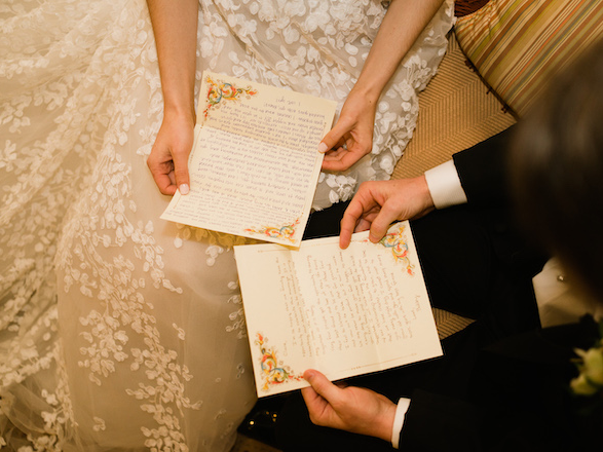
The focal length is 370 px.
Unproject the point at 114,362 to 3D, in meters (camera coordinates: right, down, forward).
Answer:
(-0.48, 0.35, 0.98)

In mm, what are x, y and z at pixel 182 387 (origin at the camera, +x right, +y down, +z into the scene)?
(-290, 394, 923)

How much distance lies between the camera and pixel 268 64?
92 centimetres

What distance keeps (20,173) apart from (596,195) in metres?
1.30

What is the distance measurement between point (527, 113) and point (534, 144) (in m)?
0.07

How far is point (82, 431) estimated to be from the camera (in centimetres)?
110

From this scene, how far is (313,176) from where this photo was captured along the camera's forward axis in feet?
2.80

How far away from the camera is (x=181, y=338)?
2.87 ft

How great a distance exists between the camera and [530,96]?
91 cm

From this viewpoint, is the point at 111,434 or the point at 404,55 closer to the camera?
the point at 404,55

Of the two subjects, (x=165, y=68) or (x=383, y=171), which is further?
(x=383, y=171)

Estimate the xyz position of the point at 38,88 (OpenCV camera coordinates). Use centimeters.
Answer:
(-72, -38, 106)

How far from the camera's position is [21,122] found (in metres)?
1.05

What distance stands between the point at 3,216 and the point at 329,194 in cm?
91

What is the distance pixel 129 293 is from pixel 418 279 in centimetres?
65

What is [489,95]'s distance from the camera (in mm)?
1048

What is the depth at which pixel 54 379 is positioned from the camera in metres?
1.18

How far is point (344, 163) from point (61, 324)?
2.99 feet

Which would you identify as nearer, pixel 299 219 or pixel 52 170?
pixel 299 219

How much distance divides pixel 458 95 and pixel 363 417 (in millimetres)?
893

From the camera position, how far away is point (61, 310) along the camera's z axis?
3.50 feet
